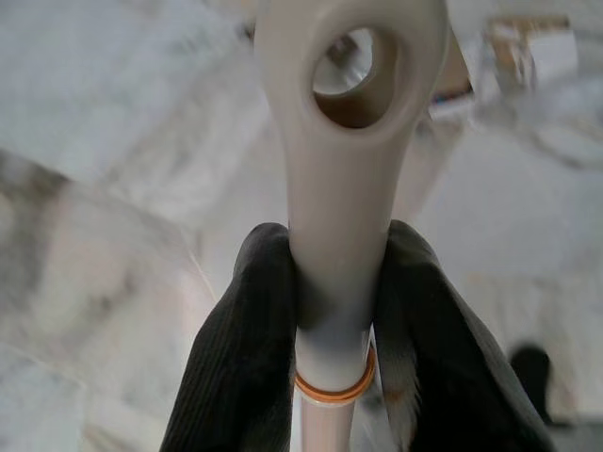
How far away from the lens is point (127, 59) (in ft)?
2.754

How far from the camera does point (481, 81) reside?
73.8 centimetres

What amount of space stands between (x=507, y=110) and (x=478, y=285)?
1.111 ft

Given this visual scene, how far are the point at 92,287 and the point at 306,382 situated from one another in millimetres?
727

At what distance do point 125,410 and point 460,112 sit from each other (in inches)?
32.07

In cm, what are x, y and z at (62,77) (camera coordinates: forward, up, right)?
(84.8, 32.7, -53.6)

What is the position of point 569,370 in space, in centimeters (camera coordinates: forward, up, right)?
(65.3, -24.6, 44.8)

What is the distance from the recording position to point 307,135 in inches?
2.45

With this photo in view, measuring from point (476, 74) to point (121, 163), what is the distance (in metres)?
0.721

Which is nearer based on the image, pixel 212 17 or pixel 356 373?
pixel 356 373

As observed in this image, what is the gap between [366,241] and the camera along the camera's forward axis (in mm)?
76

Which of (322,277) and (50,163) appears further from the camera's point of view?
(50,163)

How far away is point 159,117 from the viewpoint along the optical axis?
79.6cm

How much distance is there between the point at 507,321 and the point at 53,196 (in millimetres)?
904

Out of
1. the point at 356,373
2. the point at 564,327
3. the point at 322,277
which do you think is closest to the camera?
the point at 322,277

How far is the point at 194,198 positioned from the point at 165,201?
5.8 cm

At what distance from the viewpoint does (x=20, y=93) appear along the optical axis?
85.2 centimetres

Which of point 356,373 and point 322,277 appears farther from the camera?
point 356,373

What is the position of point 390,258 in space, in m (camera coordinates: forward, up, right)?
(0.083, -0.007, 0.018)

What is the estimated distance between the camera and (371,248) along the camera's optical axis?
78mm

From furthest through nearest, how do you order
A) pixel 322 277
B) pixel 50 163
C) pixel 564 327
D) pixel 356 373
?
1. pixel 50 163
2. pixel 564 327
3. pixel 356 373
4. pixel 322 277

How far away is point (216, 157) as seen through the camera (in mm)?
751

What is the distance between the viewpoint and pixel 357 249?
0.250 ft
